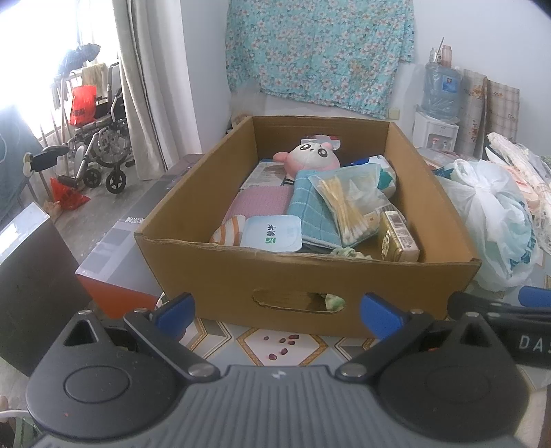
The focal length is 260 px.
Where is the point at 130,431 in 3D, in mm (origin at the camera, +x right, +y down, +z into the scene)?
(-30, 41, 34)

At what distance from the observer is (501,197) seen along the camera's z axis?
0.945 feet

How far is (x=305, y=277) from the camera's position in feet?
0.663

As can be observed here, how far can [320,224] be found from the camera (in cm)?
36.5

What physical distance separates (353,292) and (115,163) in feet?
5.968

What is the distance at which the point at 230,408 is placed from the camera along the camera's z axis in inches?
1.83

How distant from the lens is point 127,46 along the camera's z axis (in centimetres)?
113.1

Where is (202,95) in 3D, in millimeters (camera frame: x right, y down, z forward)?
(-510, -908, 1514)

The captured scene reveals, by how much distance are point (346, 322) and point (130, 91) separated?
181.4 centimetres

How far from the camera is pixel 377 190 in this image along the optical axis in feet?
1.169

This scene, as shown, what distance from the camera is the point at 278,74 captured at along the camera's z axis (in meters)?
1.745

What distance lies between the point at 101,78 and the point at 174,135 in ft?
3.654

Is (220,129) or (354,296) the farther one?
(220,129)

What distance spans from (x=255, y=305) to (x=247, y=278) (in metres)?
0.038

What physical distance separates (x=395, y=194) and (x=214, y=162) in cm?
28.7

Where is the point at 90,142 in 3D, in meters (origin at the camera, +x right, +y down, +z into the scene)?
(-1.265, -0.593, 1.328)

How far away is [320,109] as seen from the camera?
1.825m

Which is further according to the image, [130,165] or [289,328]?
[130,165]

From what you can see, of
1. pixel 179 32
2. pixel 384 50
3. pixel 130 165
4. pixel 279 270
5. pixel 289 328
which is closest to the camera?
pixel 279 270

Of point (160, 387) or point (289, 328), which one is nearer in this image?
point (160, 387)

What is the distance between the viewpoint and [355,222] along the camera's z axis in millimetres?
354

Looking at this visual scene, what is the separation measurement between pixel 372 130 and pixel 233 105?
1.781 metres

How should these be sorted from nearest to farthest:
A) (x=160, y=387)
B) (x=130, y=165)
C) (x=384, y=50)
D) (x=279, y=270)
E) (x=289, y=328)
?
1. (x=160, y=387)
2. (x=279, y=270)
3. (x=289, y=328)
4. (x=384, y=50)
5. (x=130, y=165)
